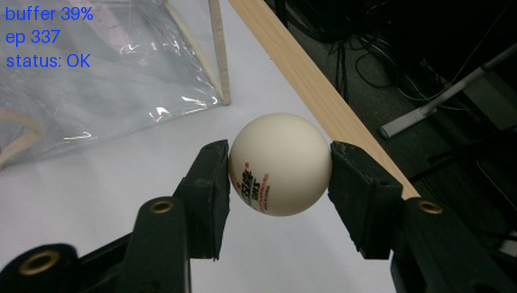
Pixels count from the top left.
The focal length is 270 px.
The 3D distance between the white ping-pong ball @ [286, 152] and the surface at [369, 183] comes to 0.026 m.
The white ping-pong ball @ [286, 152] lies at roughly 0.084 m from the camera.
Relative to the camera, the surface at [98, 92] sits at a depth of 0.304 m.
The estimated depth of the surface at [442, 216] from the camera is 0.062 m.
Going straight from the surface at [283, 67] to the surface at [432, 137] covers 1.345 m.
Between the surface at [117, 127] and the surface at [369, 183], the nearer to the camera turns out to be the surface at [369, 183].
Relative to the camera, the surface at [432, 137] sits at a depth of 1.428 m.
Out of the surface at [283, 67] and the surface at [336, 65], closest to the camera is the surface at [283, 67].
